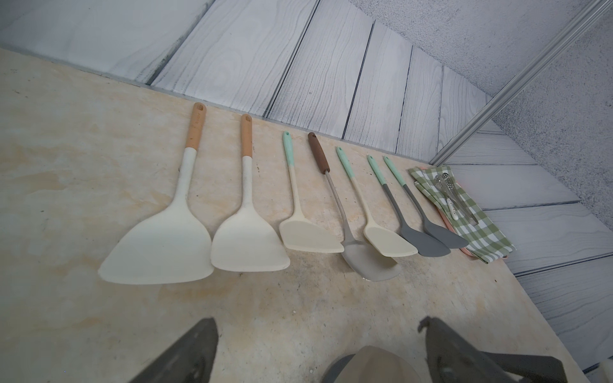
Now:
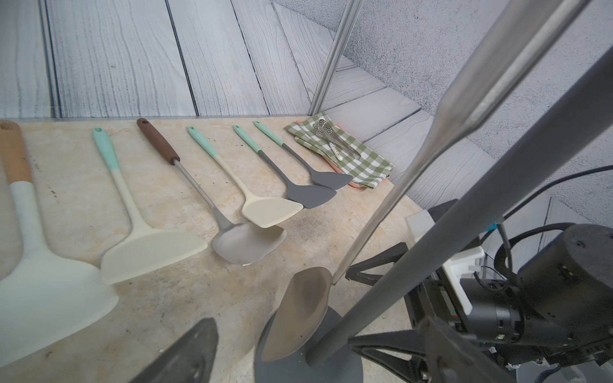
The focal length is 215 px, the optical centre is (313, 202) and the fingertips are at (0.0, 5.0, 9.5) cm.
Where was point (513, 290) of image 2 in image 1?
out of view
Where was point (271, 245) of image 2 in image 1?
[383, 272]
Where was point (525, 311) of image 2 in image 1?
out of view
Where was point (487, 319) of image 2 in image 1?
out of view
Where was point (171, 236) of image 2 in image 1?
[317, 229]
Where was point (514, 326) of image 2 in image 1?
out of view
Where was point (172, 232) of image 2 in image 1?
[317, 227]
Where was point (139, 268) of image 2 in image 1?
[301, 245]
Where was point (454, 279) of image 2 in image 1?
out of view
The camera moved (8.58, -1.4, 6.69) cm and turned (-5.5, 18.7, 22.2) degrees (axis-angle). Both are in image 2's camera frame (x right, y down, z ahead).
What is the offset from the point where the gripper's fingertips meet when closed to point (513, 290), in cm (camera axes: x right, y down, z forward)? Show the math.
In image 1: out of view, so can't triangulate
Depth ~ 20.0 cm
Right of the camera ~ 18.7 cm
Down from the camera ~ 7.7 cm
From the fingertips = (right, down, depth) - fingertips = (18.7, 7.7, 20.0) - (0.0, 5.0, 9.5) = (18.7, 2.7, 10.5) cm
If I closed now, would that point be between the fingertips? no
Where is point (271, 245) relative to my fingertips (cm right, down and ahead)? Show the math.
In image 1: (383, 272)
Lens distortion: small
With the camera's turn undone = (383, 272) rotated by (5.5, -18.7, -22.2) degrees = (327, 231)
Shift in x = 327 - 271 = 56 px
Pixels from centre = 327 - 313 = 14 px
Depth = (focal length * move right - pixels from centre * move ahead) / shift = (215 * 8.58 - 14 * 6.69) / 56 = (1844.7 - 93.66) / 56 = 1751.04 / 56 = 31.3 cm
Right of the camera ~ -6.2 cm
Down from the camera ~ 5.8 cm
From the fingertips = (right, down, depth) - fingertips = (-6.2, 5.8, 31.3) - (0.0, 5.0, 9.5) = (-6.2, 0.8, 21.8) cm
If I closed now, would that point be between the fingertips? no
